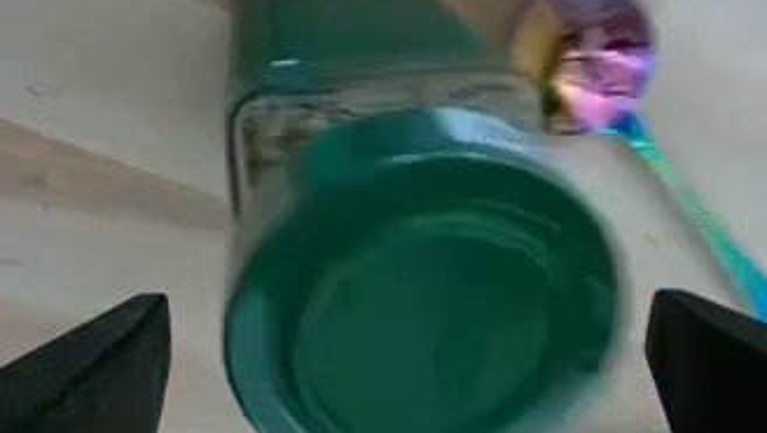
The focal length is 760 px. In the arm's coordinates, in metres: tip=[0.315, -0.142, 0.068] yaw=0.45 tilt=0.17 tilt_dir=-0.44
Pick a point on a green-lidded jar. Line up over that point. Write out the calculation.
Green-lidded jar: at (419, 312)
Spot straight below the gripper: (413, 321)
Error right in the picture ≈ -0.005 m
Error up in the picture ≈ 0.020 m
Picture right, in the arm's axes = (cos(yaw), sin(yaw)) = (cos(0.45), sin(0.45)) = (0.900, 0.435)
Picture up, in the arm's axes = (-sin(yaw), cos(yaw)) = (-0.435, 0.900)
Move = error right × picture right + error up × picture up = -0.005 × (0.900, 0.435) + 0.020 × (-0.435, 0.900) = (-0.013, 0.016) m
Target = tip + move = (0.315, -0.142) + (-0.013, 0.016) = (0.302, -0.126) m
Length of the move = √((-0.013)² + 0.016²) = 0.021 m
Lined up to begin with (within 0.02 m)? 0.021 ≥ 0.02, so no
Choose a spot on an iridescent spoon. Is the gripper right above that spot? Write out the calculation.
Iridescent spoon: at (590, 62)
Spot straight below the gripper: (413, 321)
Error right in the picture ≈ 0.051 m
Error up in the picture ≈ 0.015 m
Picture right, in the arm's axes = (cos(yaw), sin(yaw)) = (cos(0.45), sin(0.45)) = (0.900, 0.435)
Picture up, in the arm's axes = (-sin(yaw), cos(yaw)) = (-0.435, 0.900)
Move = error right × picture right + error up × picture up = 0.051 × (0.900, 0.435) + 0.015 × (-0.435, 0.900) = (0.039, 0.036) m
Target = tip + move = (0.315, -0.142) + (0.039, 0.036) = (0.354, -0.106) m
Length of the move = √(0.039² + 0.036²) = 0.053 m
Lined up (within 0.02 m)? 0.053 ≥ 0.02, so no
